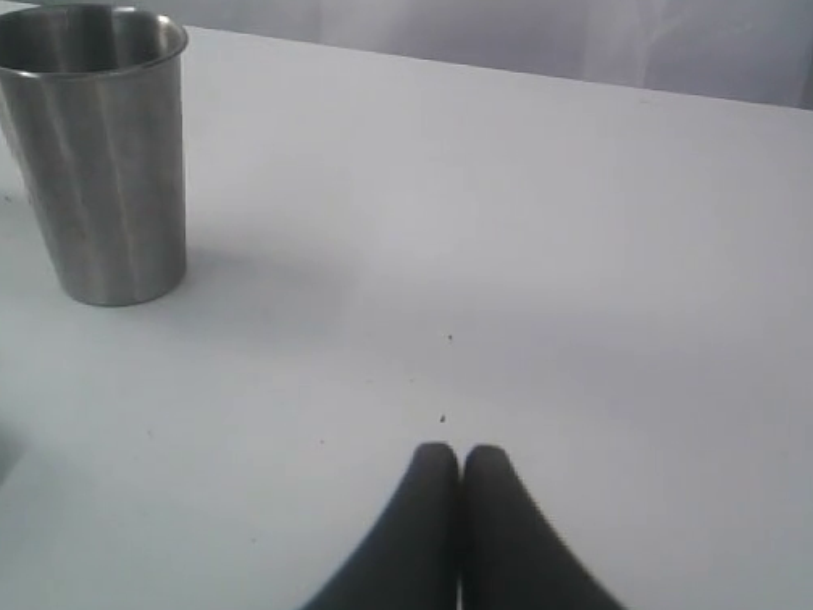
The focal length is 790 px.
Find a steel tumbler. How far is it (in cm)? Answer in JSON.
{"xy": [91, 154], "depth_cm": 33.8}
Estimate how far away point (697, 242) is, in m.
0.499
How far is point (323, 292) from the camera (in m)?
0.421
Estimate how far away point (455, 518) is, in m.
0.095
